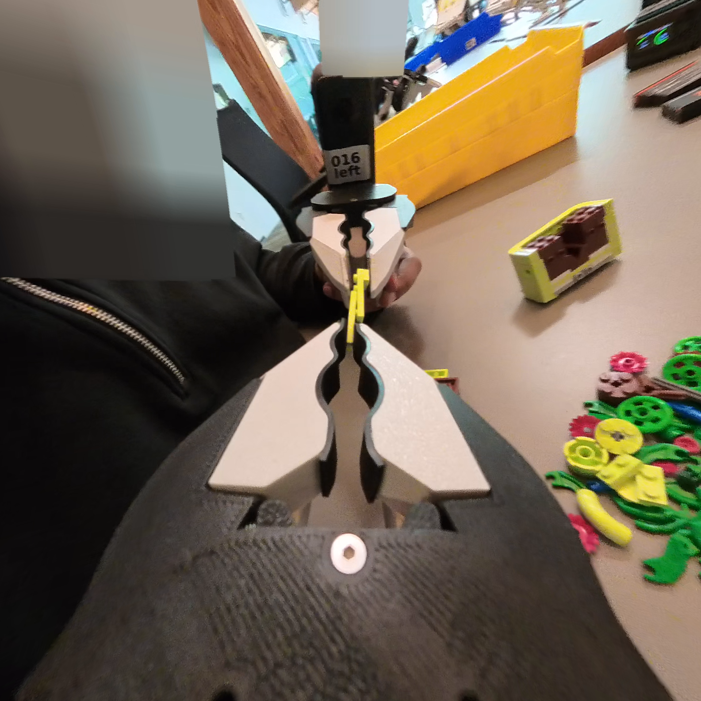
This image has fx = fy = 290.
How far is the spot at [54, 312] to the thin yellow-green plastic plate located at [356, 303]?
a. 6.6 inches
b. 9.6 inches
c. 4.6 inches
a
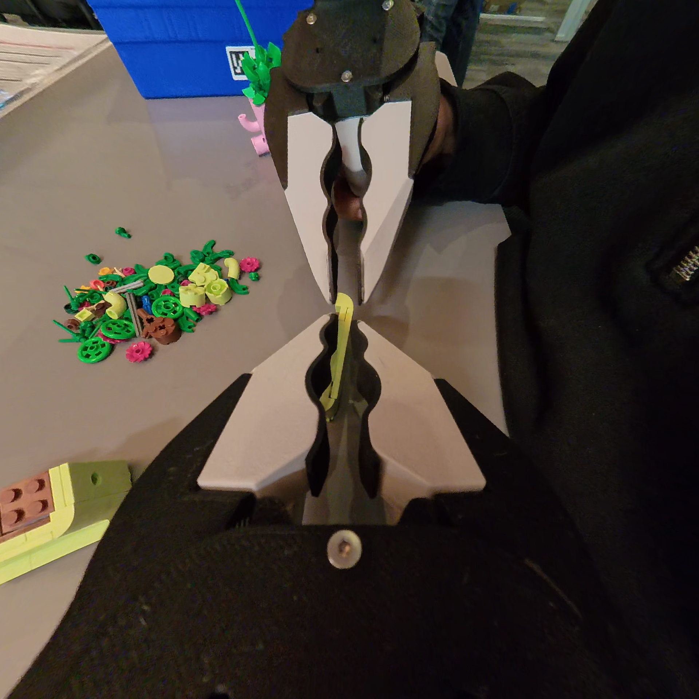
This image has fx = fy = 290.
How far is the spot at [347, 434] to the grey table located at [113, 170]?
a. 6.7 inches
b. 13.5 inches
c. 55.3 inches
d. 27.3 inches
b
